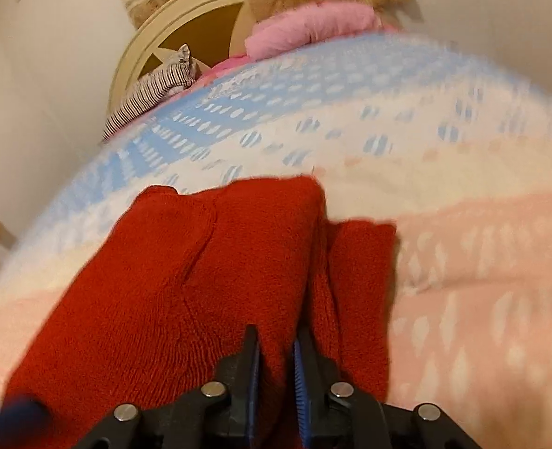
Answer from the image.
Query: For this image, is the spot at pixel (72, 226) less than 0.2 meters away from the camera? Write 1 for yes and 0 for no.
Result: 0
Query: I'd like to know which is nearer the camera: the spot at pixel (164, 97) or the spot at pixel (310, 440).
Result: The closer one is the spot at pixel (310, 440).
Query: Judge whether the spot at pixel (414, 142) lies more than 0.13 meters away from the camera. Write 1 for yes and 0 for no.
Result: 1
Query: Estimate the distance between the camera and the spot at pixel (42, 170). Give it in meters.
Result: 1.571 meters or so.
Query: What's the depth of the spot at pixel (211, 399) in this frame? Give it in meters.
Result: Roughly 0.065 meters from the viewpoint.
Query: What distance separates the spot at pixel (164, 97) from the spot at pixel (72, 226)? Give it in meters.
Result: Roughly 1.093 meters in a straight line.
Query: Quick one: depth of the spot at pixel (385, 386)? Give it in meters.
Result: It's roughly 0.096 meters from the lens.
